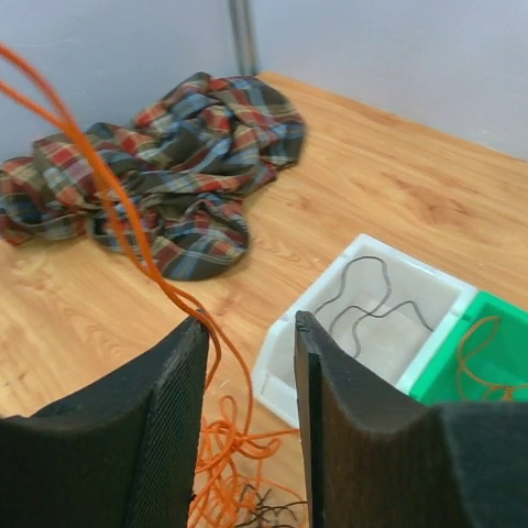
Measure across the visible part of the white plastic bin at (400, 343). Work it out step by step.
Physical size ≈ 11.9 cm
Opposite edges: (299, 298), (416, 380)
Size in pixels = √((416 − 299)² + (380 − 298)²) = 143 px
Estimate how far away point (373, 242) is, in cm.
45.1
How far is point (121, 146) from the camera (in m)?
0.614
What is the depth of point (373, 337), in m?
0.469
